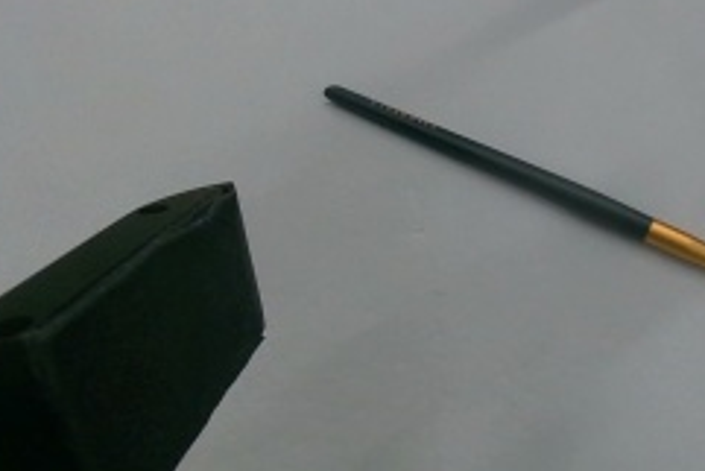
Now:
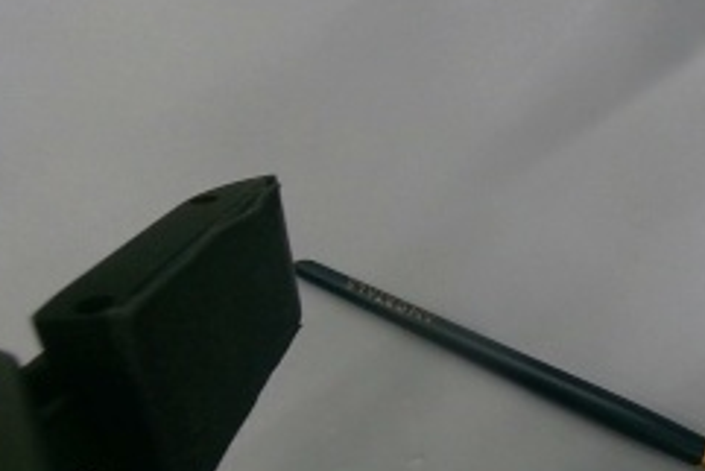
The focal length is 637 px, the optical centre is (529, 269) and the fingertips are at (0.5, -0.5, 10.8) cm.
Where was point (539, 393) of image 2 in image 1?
[520, 185]
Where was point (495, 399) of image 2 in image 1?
[485, 192]
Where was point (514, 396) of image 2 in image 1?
[500, 188]
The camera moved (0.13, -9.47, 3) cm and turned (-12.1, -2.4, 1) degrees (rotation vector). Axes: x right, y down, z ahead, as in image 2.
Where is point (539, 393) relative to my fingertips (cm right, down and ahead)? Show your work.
In image 1: (520, 185)
Lens distortion: small
Corrected for the turn = (520, 185) rotated by (12.1, 2.4, -1) degrees = (544, 42)
Shift in y = 42 − 393 = -351 px
Pixels from centre = 42 − 269 = -227 px
Depth = (focal length × move down − pixels from centre × move ahead) / shift = (637 × (-9.47) − (-227) × 3) / (-351) = (-6032.39 − (-681)) / (-351) = -5351.39 / (-351) = 15.2 cm
Right of the camera = (x − centre x) × depth / focal length = (539 − 529) × 15.2 / 637 = 0.2 cm
Down from the camera = (y − centre y) × depth / focal length = (393 − 269) × 15.2 / 637 = 3.0 cm
From the fingertips = (right, down, depth) − fingertips = (0.2, 3.0, 15.2) − (0.5, -0.5, 10.8) = (-0.3, 3.5, 4.4) cm
Is that point where the fingertips would close? no
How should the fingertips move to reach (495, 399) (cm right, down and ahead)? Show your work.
In image 1: (485, 192)
Lens distortion: small
Corrected for the turn = (485, 192) rotated by (12.1, 2.4, -1) degrees = (508, 51)
Shift in y = 51 − 399 = -348 px
Pixels from centre = 51 − 269 = -218 px
Depth = (focal length × move down − pixels from centre × move ahead) / shift = (637 × (-9.47) − (-218) × 3) / (-348) = (-6032.39 − (-654)) / (-348) = -5378.39 / (-348) = 15.5 cm
Right of the camera = (x − centre x) × depth / focal length = (495 − 529) × 15.5 / 637 = -0.8 cm
Down from the camera = (y − centre y) × depth / focal length = (399 − 269) × 15.5 / 637 = 3.2 cm
From the fingertips = (right, down, depth) − fingertips = (-0.8, 3.2, 15.5) − (0.5, -0.5, 10.8) = (-1.3, 3.7, 4.7) cm
Is that point where the fingertips would close? no
